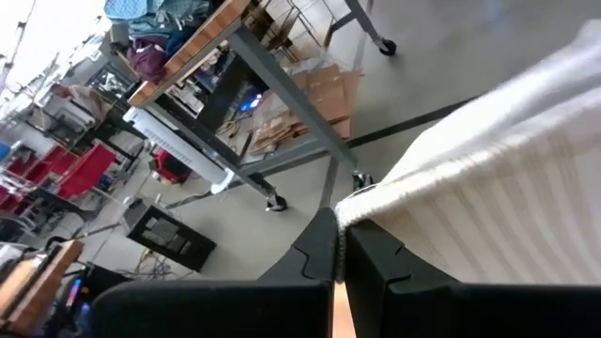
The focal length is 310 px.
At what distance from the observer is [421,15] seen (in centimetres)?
222.4

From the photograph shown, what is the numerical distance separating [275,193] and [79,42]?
478.1 centimetres

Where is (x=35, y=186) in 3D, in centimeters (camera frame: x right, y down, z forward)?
(-470.3, 25.4, 527.5)

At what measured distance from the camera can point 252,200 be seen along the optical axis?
2.194 metres

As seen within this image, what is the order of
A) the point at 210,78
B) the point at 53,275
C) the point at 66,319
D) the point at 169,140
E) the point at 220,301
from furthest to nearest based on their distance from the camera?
1. the point at 210,78
2. the point at 169,140
3. the point at 66,319
4. the point at 53,275
5. the point at 220,301

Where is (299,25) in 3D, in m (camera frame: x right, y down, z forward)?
(-0.029, -1.042, 2.160)

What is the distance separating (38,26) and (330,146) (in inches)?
205.52

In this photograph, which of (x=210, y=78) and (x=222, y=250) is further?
(x=210, y=78)

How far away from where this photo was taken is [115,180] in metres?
5.437

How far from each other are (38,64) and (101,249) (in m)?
2.986

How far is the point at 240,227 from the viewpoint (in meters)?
2.078

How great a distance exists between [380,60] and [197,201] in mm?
1996

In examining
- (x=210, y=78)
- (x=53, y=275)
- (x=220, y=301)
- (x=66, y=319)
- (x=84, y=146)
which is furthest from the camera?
(x=84, y=146)

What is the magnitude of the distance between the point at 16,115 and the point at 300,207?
5.492 m

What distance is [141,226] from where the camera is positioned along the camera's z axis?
1.854m

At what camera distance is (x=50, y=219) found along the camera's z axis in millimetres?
5681

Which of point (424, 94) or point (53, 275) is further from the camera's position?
point (424, 94)

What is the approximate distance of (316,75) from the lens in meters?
1.596

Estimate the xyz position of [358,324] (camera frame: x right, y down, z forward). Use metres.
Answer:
(0.015, 0.041, 0.082)

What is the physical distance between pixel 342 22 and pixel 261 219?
1.454 metres

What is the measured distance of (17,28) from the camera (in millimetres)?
4164

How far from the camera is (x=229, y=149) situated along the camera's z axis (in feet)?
5.160

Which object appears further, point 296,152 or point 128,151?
point 128,151
